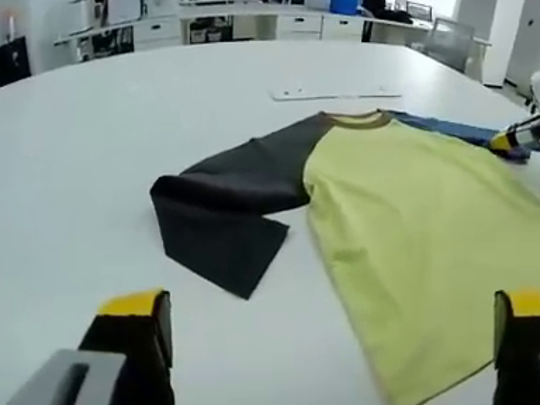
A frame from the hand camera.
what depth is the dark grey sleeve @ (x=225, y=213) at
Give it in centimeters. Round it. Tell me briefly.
30 cm, roughly.
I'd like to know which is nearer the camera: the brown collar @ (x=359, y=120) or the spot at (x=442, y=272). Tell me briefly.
the spot at (x=442, y=272)
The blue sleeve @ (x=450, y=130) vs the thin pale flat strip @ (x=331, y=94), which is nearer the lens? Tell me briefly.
That's the blue sleeve.
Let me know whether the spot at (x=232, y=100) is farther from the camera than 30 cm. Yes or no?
yes
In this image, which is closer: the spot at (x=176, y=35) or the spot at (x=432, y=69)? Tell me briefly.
The spot at (x=432, y=69), I think.
